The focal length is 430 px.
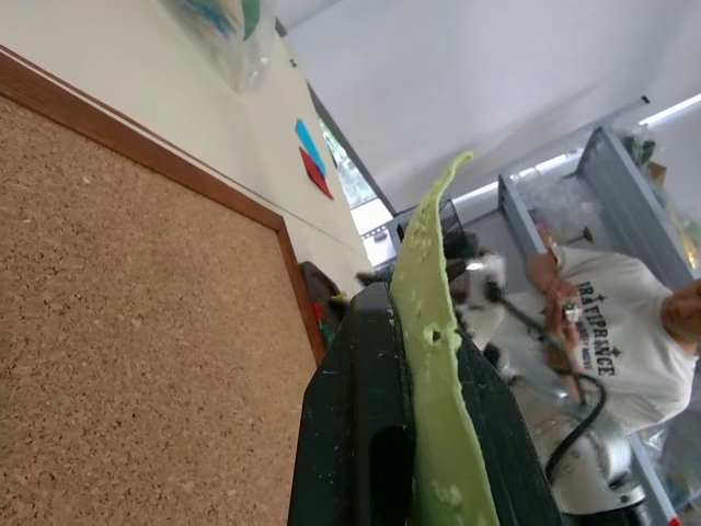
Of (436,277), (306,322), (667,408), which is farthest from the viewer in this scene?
(667,408)

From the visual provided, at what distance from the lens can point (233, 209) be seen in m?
0.284

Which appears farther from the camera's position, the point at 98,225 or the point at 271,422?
the point at 271,422

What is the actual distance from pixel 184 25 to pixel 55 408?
1.030 feet

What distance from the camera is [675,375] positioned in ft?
3.279

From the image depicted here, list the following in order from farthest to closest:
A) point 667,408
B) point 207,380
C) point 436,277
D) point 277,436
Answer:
point 667,408, point 277,436, point 207,380, point 436,277

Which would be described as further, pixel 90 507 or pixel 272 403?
pixel 272 403

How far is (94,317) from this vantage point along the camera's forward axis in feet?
0.480

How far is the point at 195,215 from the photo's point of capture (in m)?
0.234

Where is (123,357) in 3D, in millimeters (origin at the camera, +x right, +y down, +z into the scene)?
(-80, 33, 151)

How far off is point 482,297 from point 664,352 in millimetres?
941

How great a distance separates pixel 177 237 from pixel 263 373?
0.085 metres

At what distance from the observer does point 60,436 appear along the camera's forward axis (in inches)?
4.76

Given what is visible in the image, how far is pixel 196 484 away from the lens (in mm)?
160

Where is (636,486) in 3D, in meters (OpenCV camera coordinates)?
(0.210, 0.163, 0.312)

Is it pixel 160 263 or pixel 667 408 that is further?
pixel 667 408

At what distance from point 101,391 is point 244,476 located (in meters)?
0.079

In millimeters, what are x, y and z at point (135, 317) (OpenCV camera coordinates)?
(-82, 21, 164)

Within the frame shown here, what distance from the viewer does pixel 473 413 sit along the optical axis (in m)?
0.060

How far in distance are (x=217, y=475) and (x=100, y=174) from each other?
0.131 m

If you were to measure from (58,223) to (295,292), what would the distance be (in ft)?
0.661

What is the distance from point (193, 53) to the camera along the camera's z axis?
33.3 cm

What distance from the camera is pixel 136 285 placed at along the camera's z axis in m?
0.171
